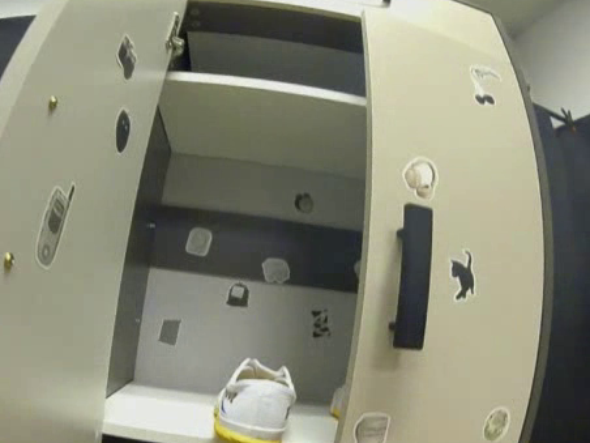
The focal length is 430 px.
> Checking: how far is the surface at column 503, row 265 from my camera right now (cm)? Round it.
approximately 44 cm
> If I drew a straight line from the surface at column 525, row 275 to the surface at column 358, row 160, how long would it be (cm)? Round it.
approximately 37 cm
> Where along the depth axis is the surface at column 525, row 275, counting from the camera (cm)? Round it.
approximately 44 cm
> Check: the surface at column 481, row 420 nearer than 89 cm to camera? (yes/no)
yes
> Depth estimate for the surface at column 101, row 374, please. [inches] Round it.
approximately 14 in
